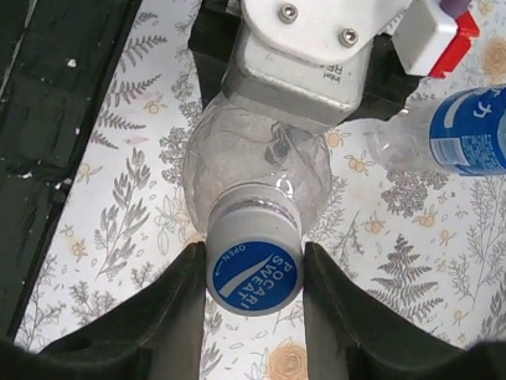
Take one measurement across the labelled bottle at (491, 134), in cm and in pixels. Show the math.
True size ≈ 6.0 cm
Edges: (485, 87), (496, 174)
Size in pixels = √((496 - 485)² + (174 - 87)²) = 88 px
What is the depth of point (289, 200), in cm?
15.8
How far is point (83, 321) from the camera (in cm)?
39.6
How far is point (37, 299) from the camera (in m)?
0.38
